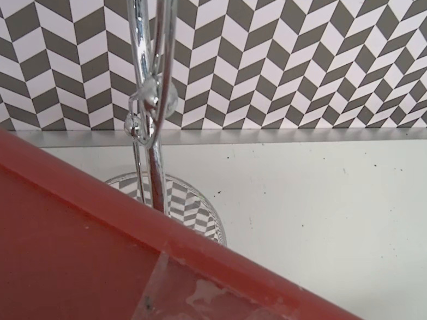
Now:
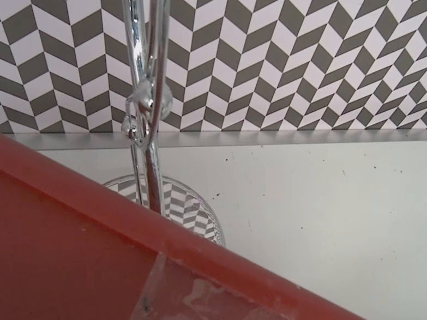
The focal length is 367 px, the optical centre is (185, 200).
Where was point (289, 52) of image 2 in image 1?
[290, 50]
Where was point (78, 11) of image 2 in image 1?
[80, 9]
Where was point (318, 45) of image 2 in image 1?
[320, 43]
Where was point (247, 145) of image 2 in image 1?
[248, 143]
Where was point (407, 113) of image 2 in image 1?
[407, 111]
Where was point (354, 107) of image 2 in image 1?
[354, 106]
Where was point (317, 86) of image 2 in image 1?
[318, 85]
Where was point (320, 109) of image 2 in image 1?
[321, 108]
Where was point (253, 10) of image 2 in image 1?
[255, 8]
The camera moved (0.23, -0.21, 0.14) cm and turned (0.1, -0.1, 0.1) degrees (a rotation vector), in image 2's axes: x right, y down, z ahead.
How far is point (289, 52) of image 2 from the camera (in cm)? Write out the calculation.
Match in image 1: (290, 50)
Lens distortion: small, but non-square pixels can throw off triangulation
Estimated depth ≈ 39.0 cm
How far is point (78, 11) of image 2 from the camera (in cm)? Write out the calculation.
Match in image 1: (80, 9)
Lens distortion: small, but non-square pixels can throw off triangulation
Estimated depth ≈ 32.0 cm
